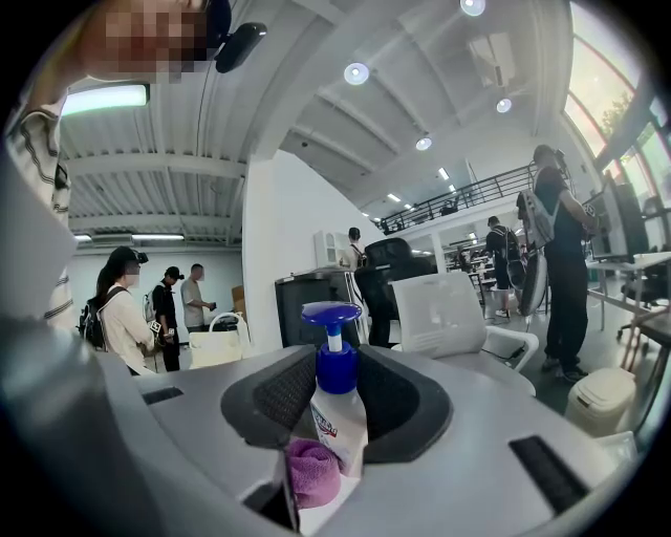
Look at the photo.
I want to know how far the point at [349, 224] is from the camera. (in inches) I'd estimate 134.6 in.
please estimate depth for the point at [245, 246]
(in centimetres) Approximately 123.5 cm.
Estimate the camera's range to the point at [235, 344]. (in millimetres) I'd estimate 974 mm.
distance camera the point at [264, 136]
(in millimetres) It's 1163 mm away.
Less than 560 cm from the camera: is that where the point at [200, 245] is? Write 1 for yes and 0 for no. 1
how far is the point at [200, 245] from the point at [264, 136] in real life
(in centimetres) Just about 358.9 cm.
